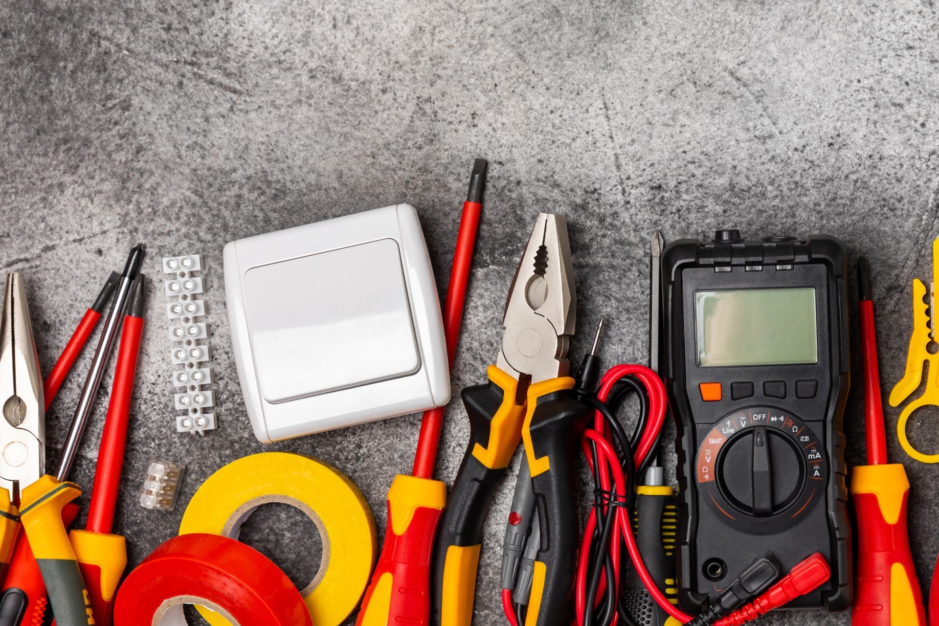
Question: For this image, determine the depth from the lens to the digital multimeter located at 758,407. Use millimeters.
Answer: approximately 391 mm

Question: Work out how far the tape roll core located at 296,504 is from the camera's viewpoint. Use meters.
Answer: approximately 0.431 m

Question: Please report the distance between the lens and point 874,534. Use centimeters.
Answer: approximately 40.1 cm

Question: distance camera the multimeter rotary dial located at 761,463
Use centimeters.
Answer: approximately 38.8 cm

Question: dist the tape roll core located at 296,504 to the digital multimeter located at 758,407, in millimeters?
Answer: approximately 196 mm

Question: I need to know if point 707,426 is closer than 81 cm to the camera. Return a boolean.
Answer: true

